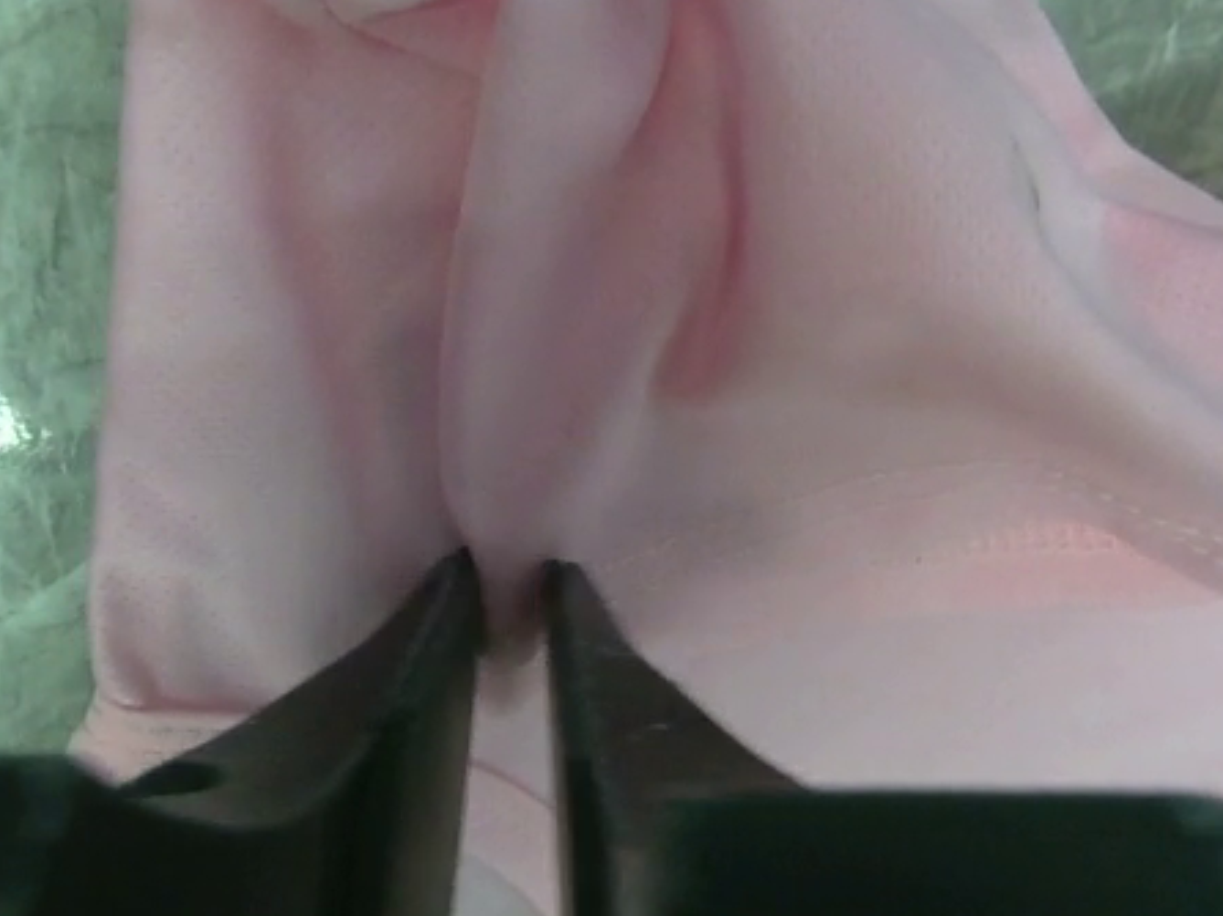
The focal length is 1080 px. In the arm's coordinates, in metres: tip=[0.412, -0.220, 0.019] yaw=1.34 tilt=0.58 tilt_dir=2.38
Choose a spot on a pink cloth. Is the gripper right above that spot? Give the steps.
Pink cloth: at (621, 201)
Spot straight below the gripper: (510, 581)
Error right in the picture: about 0.010 m
Error up in the picture: about 0.054 m
Picture right, in the arm's axes = (cos(yaw), sin(yaw)) = (cos(1.34), sin(1.34)) = (0.229, 0.973)
Picture up, in the arm's axes = (-sin(yaw), cos(yaw)) = (-0.973, 0.229)
Move = error right * picture right + error up * picture up = 0.010 * (0.229, 0.973) + 0.054 * (-0.973, 0.229) = (-0.050, 0.022) m
Target = tip + move = (0.412, -0.220) + (-0.050, 0.022) = (0.362, -0.198) m
Length of the move = sqrt((-0.050)^2 + 0.022^2) = 0.055 m
Lined up (within 0.02 m)? 0.055 >= 0.02, so no
